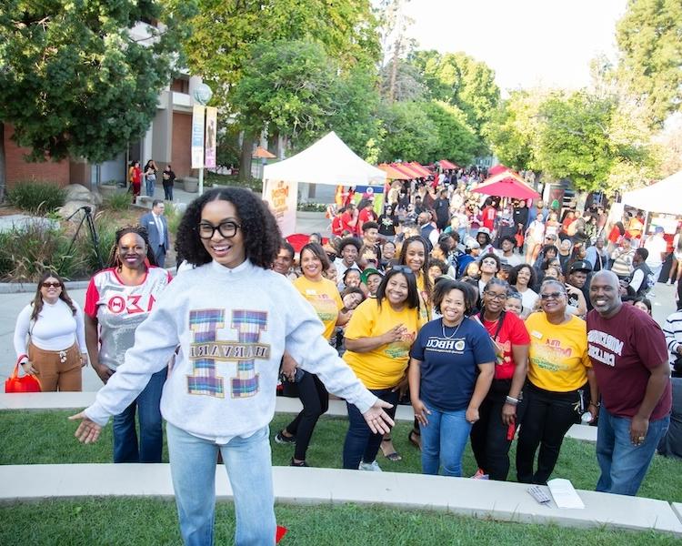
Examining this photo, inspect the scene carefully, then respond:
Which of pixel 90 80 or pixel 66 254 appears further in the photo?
pixel 90 80

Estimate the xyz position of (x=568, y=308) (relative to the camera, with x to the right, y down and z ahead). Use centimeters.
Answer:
(233, 36, 644)

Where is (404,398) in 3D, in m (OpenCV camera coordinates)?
(0.62, 1.23, 6.19)

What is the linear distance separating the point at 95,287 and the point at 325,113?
1906cm

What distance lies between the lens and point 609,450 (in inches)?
170

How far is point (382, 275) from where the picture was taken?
23.7 ft

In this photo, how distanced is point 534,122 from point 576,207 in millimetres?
4115

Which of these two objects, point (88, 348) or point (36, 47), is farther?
point (36, 47)

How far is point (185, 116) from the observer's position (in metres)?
35.2

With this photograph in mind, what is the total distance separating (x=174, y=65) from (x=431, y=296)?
16.7 m

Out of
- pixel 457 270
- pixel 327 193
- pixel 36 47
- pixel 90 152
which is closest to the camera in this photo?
pixel 457 270

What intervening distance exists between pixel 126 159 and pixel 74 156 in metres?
13.7

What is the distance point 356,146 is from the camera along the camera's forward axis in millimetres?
23219

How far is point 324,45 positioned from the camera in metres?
25.8

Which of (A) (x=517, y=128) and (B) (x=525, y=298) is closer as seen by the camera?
(B) (x=525, y=298)

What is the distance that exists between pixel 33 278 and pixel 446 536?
30.3 feet

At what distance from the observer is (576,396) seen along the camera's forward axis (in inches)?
174

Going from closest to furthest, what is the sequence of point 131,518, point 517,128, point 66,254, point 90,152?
point 131,518 → point 66,254 → point 90,152 → point 517,128

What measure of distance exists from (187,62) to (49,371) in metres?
22.2

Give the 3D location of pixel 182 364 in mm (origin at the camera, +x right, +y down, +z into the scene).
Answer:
(-667, 384, 2643)

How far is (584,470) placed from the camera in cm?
521

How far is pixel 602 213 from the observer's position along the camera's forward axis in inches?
876

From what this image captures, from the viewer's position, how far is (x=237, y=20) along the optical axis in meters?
24.5
